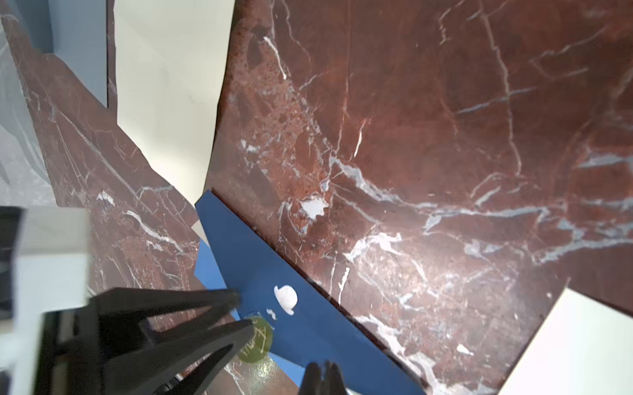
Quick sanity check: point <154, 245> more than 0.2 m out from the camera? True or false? true
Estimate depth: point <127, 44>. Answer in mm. 260 mm or so.
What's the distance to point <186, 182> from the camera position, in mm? Depth: 273 mm.
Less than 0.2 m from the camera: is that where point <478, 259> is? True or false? true
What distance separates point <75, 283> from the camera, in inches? It's 4.3 in away.
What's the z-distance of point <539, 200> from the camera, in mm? 124 mm.
